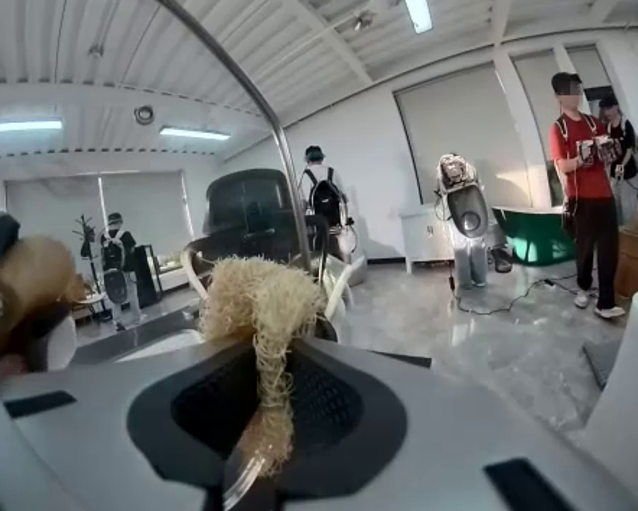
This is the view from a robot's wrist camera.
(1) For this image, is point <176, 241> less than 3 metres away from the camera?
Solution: No
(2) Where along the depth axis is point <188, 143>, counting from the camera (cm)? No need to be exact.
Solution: Around 348 centimetres
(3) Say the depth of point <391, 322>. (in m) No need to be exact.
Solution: Around 1.82 metres
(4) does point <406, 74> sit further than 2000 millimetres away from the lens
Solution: Yes
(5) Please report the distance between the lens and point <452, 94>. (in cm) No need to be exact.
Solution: Around 240 centimetres
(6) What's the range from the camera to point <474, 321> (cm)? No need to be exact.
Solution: Around 155 centimetres
